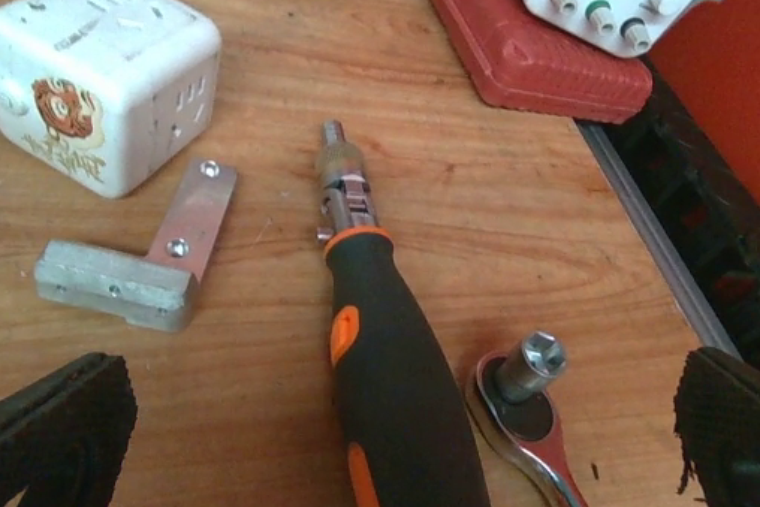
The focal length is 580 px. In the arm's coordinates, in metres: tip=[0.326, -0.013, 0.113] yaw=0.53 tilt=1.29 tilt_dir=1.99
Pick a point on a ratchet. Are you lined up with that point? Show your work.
Ratchet: at (531, 398)
Going straight down, the gripper lands: below the image
Gap right in the image ≈ 0.078 m
Gap up in the image ≈ 0.048 m
Image right, in the arm's axes = (cos(yaw), sin(yaw)) = (cos(0.53), sin(0.53)) = (0.863, 0.506)
Image up, in the arm's axes = (-sin(yaw), cos(yaw)) = (-0.506, 0.863)
Move = gap right * image right + gap up * image up = 0.078 * (0.863, 0.506) + 0.048 * (-0.506, 0.863) = (0.043, 0.081) m
New position = tip + move = (0.326, -0.013) + (0.043, 0.081) = (0.369, 0.068) m
Distance to move = sqrt(0.043^2 + 0.081^2) = 0.092 m
Lined up (within 0.02 m)? 0.092 >= 0.02, so no
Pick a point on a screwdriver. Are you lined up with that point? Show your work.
Screwdriver: at (397, 406)
Going straight down, the gripper lands: below the image
Gap right in the image ≈ 0.021 m
Gap up in the image ≈ 0.028 m
Image right, in the arm's axes = (cos(yaw), sin(yaw)) = (cos(0.53), sin(0.53)) = (0.863, 0.506)
Image up, in the arm's axes = (-sin(yaw), cos(yaw)) = (-0.506, 0.863)
Move = gap right * image right + gap up * image up = 0.021 * (0.863, 0.506) + 0.028 * (-0.506, 0.863) = (0.004, 0.035) m
New position = tip + move = (0.326, -0.013) + (0.004, 0.035) = (0.330, 0.022) m
Distance to move = sqrt(0.004^2 + 0.035^2) = 0.035 m
Lined up (within 0.02 m)? 0.035 >= 0.02, so no
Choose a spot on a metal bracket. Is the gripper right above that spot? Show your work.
Metal bracket: at (135, 265)
Going straight down, the gripper lands: below the image
Gap right in the image ≈ -0.062 m
Gap up in the image ≈ 0.064 m
Image right, in the arm's axes = (cos(yaw), sin(yaw)) = (cos(0.53), sin(0.53)) = (0.863, 0.506)
Image up, in the arm's axes = (-sin(yaw), cos(yaw)) = (-0.506, 0.863)
Move = gap right * image right + gap up * image up = -0.062 * (0.863, 0.506) + 0.064 * (-0.506, 0.863) = (-0.086, 0.024) m
New position = tip + move = (0.326, -0.013) + (-0.086, 0.024) = (0.240, 0.011) m
Distance to move = sqrt((-0.086)^2 + 0.024^2) = 0.089 m
Lined up (within 0.02 m)? 0.089 >= 0.02, so no
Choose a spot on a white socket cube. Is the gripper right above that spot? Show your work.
White socket cube: at (97, 77)
Going straight down, the gripper lands: below the image
Gap right in the image ≈ -0.087 m
Gap up in the image ≈ 0.104 m
Image right, in the arm's axes = (cos(yaw), sin(yaw)) = (cos(0.53), sin(0.53)) = (0.863, 0.506)
Image up, in the arm's axes = (-sin(yaw), cos(yaw)) = (-0.506, 0.863)
Move = gap right * image right + gap up * image up = -0.087 * (0.863, 0.506) + 0.104 * (-0.506, 0.863) = (-0.128, 0.046) m
New position = tip + move = (0.326, -0.013) + (-0.128, 0.046) = (0.198, 0.033) m
Distance to move = sqrt((-0.128)^2 + 0.046^2) = 0.136 m
Lined up (within 0.02 m)? 0.136 >= 0.02, so no
